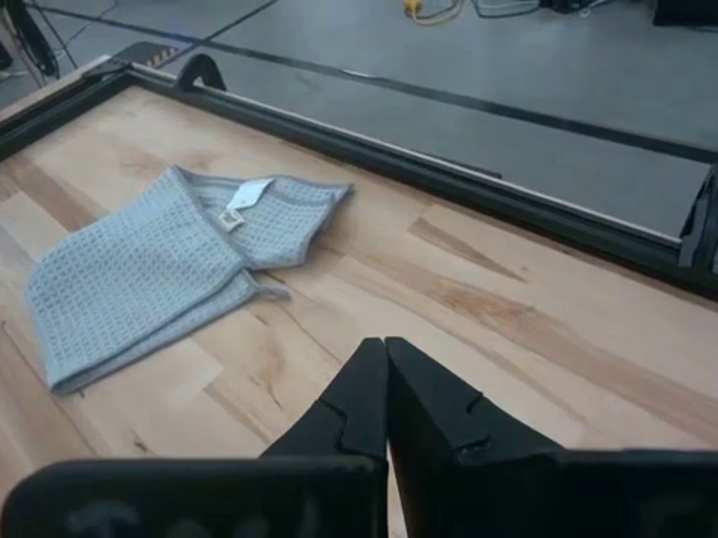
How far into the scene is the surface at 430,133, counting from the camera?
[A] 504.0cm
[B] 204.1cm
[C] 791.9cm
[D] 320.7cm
B
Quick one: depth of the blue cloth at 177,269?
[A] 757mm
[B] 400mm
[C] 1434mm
B
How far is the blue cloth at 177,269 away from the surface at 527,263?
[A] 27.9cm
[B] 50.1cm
A
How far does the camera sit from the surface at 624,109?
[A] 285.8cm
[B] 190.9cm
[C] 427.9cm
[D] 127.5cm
B
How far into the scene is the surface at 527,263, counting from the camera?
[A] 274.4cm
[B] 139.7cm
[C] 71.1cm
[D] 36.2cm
D
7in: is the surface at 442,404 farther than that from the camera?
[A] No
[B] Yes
A
